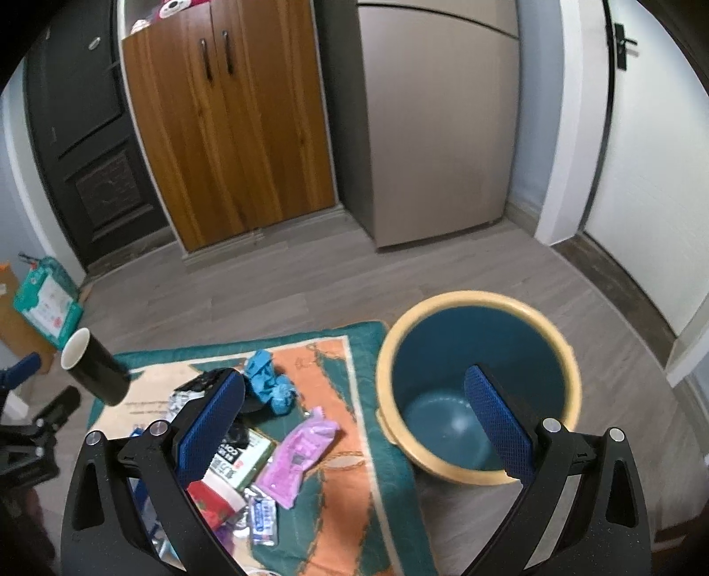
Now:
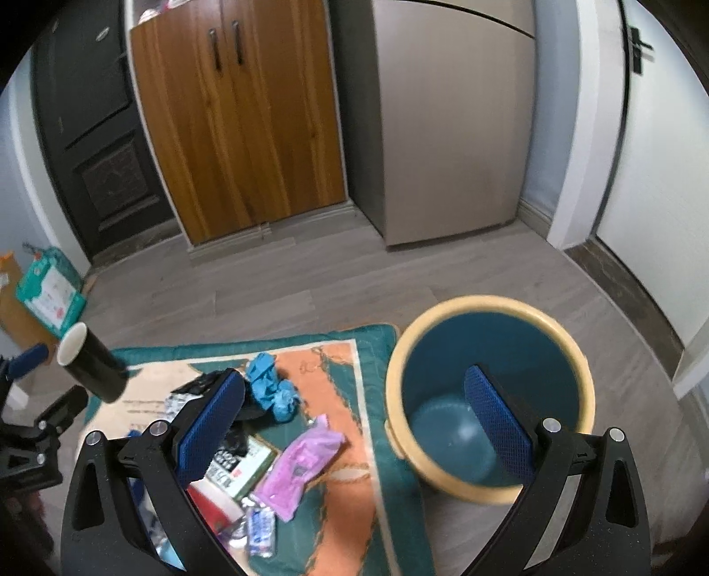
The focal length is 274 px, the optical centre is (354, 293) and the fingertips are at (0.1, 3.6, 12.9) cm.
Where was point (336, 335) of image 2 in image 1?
[329, 332]
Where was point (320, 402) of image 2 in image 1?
[316, 395]
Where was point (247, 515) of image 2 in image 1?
[249, 505]
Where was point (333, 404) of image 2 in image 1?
[327, 396]
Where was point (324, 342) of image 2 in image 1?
[317, 339]
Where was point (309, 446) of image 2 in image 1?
[306, 435]
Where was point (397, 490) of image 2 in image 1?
[391, 476]
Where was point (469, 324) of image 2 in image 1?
[456, 318]
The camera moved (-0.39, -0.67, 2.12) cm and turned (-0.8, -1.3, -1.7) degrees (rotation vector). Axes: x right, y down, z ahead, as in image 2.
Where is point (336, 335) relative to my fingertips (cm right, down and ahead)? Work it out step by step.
Same point in image 1: (329, 332)
Lens distortion: small
Corrected for the turn = (329, 332) rotated by (0.8, 1.3, 1.7) degrees = (334, 327)
Disparity in y = 327 - 335 = -8 px, too small to triangulate
Estimated depth ≈ 35.0 cm
Right of the camera ≈ -2.4 cm
Down from the camera ≈ 5.5 cm
From the fingertips = (right, down, depth) - fingertips = (-2.4, 5.5, 35.0) - (0.1, 3.6, 12.9) = (-2.5, 1.9, 22.1) cm
Between the fingers? no
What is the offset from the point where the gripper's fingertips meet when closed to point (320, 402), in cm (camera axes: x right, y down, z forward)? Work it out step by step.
Same point in image 1: (316, 395)
Lens distortion: small
Corrected for the turn = (316, 395) rotated by (0.8, 1.3, 1.7) degrees = (320, 389)
Disparity in y = 389 - 402 = -13 px
Pixels from centre = 389 - 293 = 96 px
Depth = (focal length · move down - pixels from centre · move ahead) / disparity = (274 · (-0.67) - 96 · 2.12) / (-13) = (-183.58 - 203.52) / (-13) = -387.1 / (-13) = 29.8 cm
Right of the camera ≈ -4.0 cm
Down from the camera ≈ 12.6 cm
From the fingertips = (right, down, depth) - fingertips = (-4.0, 12.6, 29.8) - (0.1, 3.6, 12.9) = (-4.1, 9.0, 16.9) cm
Between the fingers? no
